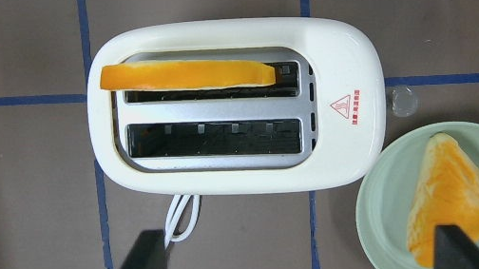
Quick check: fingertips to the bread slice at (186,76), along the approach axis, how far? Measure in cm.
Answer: About 6.5 cm.
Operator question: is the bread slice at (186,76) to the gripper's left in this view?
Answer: Yes.
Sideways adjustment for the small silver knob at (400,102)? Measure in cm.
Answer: 9.1 cm right.
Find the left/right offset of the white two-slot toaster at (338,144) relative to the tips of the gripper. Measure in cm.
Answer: 4.1 cm right.
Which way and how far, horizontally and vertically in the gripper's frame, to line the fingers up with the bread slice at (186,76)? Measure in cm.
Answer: 5.1 cm left, then 5.3 cm up.
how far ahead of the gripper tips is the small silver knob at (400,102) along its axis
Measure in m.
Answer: About 0.176 m.
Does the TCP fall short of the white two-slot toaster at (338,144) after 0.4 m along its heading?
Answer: No.
